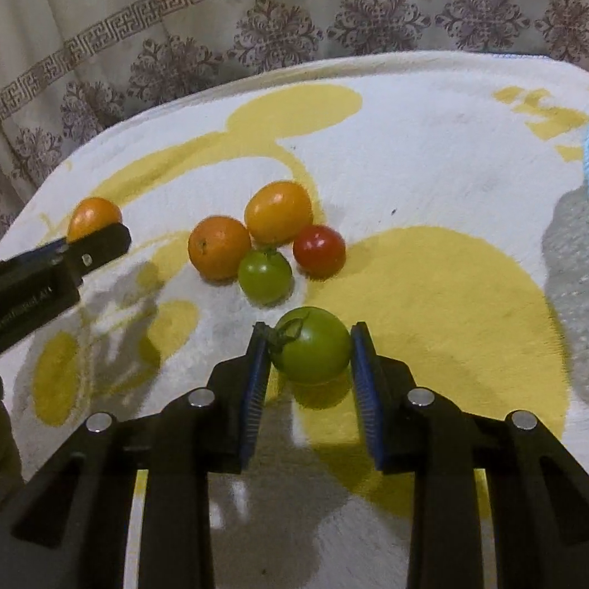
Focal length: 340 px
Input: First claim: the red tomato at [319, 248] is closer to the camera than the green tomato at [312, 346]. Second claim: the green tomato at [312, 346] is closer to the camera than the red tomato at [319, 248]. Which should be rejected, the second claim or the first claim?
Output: the first claim
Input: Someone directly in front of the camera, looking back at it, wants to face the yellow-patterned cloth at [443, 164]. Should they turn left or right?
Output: left
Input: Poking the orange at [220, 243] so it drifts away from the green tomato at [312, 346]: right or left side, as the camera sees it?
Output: right
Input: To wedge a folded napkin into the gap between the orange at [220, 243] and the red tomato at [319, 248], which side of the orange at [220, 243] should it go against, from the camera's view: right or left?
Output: right
